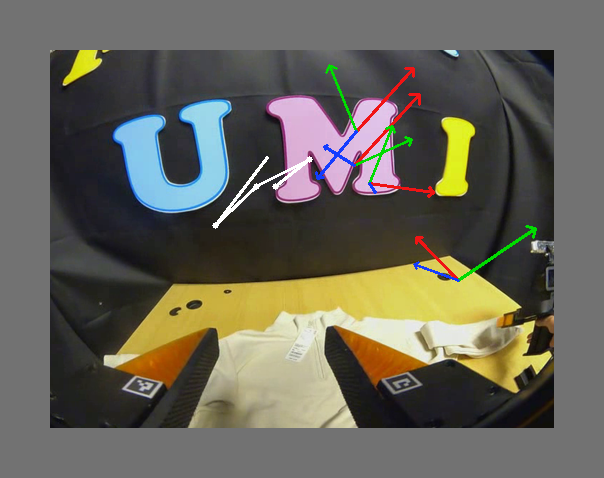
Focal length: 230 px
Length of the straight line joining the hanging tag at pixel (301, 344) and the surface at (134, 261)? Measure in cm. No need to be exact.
Around 60 centimetres
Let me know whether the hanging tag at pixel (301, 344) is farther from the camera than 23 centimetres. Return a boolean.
True
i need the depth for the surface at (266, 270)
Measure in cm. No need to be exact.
Around 72 centimetres
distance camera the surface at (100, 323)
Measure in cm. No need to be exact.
Around 53 centimetres
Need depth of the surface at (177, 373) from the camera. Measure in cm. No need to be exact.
Around 8 centimetres
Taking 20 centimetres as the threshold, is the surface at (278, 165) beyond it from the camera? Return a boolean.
True
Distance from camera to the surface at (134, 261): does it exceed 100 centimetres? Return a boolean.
False
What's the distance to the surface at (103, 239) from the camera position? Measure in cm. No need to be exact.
Around 53 centimetres
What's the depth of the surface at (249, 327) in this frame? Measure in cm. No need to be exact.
Around 54 centimetres
